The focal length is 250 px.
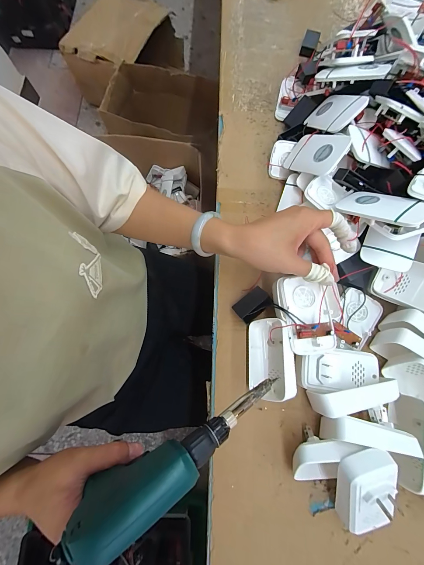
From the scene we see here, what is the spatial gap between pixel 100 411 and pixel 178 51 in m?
1.750

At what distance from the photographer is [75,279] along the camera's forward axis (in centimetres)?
23.0

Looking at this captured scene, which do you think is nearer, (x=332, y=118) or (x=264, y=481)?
(x=264, y=481)

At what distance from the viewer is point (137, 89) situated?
108.9cm

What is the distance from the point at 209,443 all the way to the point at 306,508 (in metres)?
0.213

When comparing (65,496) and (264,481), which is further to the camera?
(264,481)

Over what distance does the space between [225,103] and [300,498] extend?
615 mm

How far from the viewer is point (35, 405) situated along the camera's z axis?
223 millimetres

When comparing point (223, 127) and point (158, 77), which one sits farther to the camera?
point (158, 77)

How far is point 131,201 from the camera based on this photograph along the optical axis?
1.072 feet

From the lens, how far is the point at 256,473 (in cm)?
30.8

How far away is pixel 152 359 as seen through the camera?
0.474 m

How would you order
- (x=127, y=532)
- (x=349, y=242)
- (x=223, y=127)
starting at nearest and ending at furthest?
(x=127, y=532)
(x=349, y=242)
(x=223, y=127)

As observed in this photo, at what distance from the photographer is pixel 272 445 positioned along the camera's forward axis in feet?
1.040

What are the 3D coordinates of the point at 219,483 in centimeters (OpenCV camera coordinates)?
(0.9, 24.5, 30.7)

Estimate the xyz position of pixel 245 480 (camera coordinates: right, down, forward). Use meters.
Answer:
(0.040, 0.240, 0.306)

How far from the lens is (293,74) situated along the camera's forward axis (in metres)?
0.463

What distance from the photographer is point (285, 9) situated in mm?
530

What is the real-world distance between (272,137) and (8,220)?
1.367ft

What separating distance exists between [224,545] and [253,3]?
36.30 inches

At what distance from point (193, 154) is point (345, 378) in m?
0.855

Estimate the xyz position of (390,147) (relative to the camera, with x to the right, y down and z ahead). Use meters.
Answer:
(0.227, -0.172, 0.320)

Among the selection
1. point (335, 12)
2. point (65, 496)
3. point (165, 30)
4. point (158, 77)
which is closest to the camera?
point (65, 496)
